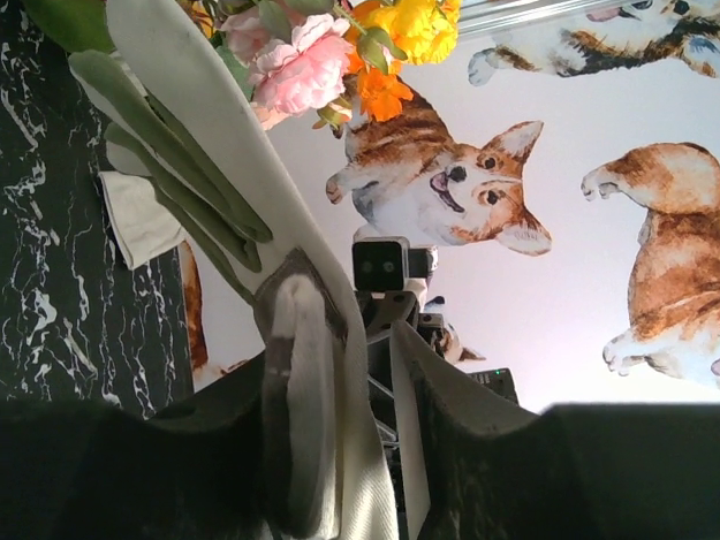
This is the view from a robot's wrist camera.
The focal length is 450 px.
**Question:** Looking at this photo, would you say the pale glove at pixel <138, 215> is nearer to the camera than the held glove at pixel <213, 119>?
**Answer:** no

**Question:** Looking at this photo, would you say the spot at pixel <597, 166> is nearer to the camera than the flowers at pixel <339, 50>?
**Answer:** no

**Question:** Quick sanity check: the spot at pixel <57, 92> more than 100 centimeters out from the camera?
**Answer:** no

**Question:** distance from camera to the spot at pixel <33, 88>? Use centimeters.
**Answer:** 49.2 centimeters

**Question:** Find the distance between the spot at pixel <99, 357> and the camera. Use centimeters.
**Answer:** 53.0 centimeters

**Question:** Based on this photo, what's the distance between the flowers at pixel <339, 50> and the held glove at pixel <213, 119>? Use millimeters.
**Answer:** 226 millimeters

